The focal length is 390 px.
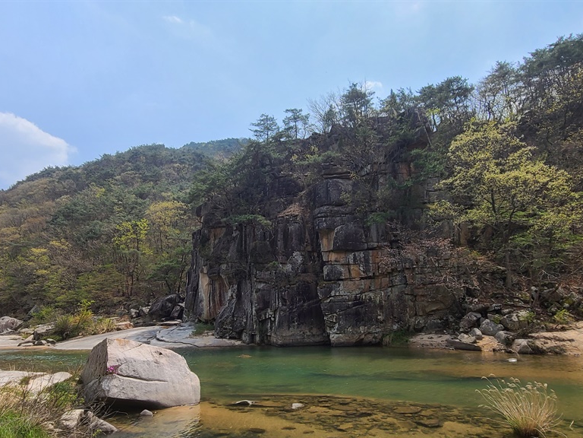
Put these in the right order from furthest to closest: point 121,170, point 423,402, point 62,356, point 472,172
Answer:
point 121,170 → point 472,172 → point 62,356 → point 423,402

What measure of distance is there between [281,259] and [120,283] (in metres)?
20.8

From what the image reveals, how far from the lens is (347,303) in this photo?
21893 millimetres

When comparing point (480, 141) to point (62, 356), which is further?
point (480, 141)

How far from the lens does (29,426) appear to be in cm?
537

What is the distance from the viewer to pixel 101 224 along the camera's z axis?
40.1m

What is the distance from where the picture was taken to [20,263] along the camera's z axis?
37.6m

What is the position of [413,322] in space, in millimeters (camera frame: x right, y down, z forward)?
(6466, 5584, 21466)

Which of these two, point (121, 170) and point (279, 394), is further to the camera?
point (121, 170)

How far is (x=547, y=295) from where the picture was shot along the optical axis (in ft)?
63.1

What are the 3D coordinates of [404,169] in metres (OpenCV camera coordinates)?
(7.17, -3.23, 25.71)

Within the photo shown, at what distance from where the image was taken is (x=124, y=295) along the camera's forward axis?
121 ft

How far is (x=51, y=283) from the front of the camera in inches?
1396

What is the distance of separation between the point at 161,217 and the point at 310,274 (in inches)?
897

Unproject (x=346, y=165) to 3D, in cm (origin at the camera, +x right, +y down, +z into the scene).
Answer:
(361, -363, 2658)

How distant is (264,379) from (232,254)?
14.5 metres

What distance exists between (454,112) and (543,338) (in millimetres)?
21622

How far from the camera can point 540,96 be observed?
32.2 m

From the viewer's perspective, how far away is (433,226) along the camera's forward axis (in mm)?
22505

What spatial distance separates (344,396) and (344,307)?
12030mm

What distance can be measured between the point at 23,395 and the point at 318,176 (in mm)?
22517

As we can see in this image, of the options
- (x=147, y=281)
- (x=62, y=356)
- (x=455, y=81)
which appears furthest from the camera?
(x=147, y=281)

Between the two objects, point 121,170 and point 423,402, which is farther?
point 121,170
